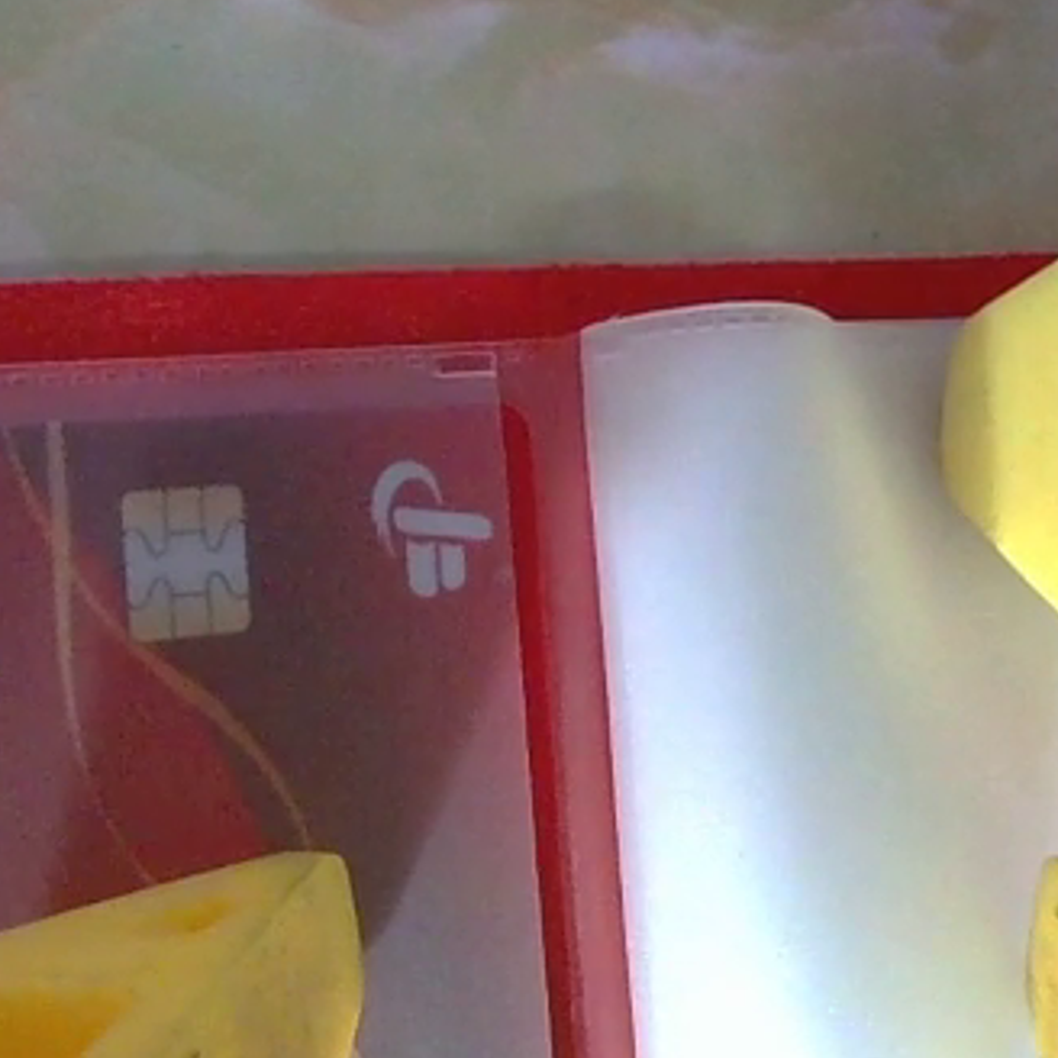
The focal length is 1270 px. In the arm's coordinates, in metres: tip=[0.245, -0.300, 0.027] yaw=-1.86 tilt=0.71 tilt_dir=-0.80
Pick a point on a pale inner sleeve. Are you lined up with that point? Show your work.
Pale inner sleeve: at (837, 769)
Going straight down, the gripper lands at: (659, 825)
Error right in the image ≈ 0.014 m
Error up in the image ≈ 0.004 m
Image right, in the arm's axes = (cos(yaw), sin(yaw)) = (cos(-1.86), sin(-1.86)) = (-0.285, -0.958)
Image up, in the arm's axes = (-sin(yaw), cos(yaw)) = (0.958, -0.285)
Move = error right * image right + error up * image up = 0.014 * (-0.285, -0.958) + 0.004 * (0.958, -0.285) = (0.000, -0.015) m
New position = tip + move = (0.245, -0.300) + (0.000, -0.015) = (0.245, -0.315) m
Distance to move = sqrt(0.000^2 + (-0.015)^2) = 0.015 m
Lined up (within 0.02 m)? 0.015 < 0.02, so yes
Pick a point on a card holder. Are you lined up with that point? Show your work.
Card holder: at (127, 317)
Going straight down, the gripper lands at: (659, 825)
Error right in the image ≈ -0.042 m
Error up in the image ≈ 0.039 m
Image right, in the arm's axes = (cos(yaw), sin(yaw)) = (cos(-1.86), sin(-1.86)) = (-0.285, -0.958)
Image up, in the arm's axes = (-sin(yaw), cos(yaw)) = (0.958, -0.285)
Move = error right * image right + error up * image up = -0.042 * (-0.285, -0.958) + 0.039 * (0.958, -0.285) = (0.049, 0.029) m
New position = tip + move = (0.245, -0.300) + (0.049, 0.029) = (0.294, -0.271) m
Distance to move = sqrt(0.049^2 + 0.029^2) = 0.057 m
Lined up (within 0.02 m)? 0.057 >= 0.02, so no
